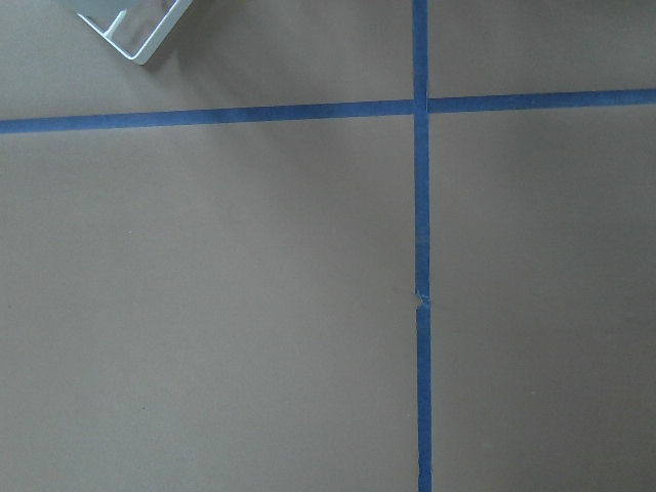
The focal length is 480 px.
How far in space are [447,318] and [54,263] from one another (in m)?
0.29

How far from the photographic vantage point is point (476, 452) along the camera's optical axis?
351 millimetres

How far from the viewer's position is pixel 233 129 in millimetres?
335

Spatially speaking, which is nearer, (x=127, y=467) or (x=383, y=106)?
(x=383, y=106)

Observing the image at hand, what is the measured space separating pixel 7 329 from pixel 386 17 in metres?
0.36

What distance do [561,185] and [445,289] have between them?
0.10 m

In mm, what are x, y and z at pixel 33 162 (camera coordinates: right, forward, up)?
(-217, 350, 64)

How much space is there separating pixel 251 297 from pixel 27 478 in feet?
0.80

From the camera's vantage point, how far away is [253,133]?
13.16 inches

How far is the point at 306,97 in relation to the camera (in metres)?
0.33

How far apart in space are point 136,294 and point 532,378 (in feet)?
0.97

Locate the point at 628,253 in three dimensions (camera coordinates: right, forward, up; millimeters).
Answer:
(205, 324, -3)

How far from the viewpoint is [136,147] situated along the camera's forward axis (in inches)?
13.47

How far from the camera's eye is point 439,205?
330mm

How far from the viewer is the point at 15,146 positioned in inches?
13.74

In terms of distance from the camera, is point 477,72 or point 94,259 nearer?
point 477,72

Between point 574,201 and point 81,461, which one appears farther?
point 81,461

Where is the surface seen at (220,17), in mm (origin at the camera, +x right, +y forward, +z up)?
(-74, 326, 158)

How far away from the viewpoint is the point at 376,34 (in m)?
0.32

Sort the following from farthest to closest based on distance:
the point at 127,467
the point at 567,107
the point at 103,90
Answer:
the point at 127,467 > the point at 103,90 > the point at 567,107

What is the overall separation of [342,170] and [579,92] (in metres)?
0.16

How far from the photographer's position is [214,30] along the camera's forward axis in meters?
0.33

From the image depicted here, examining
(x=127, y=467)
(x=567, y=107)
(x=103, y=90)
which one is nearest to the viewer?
(x=567, y=107)
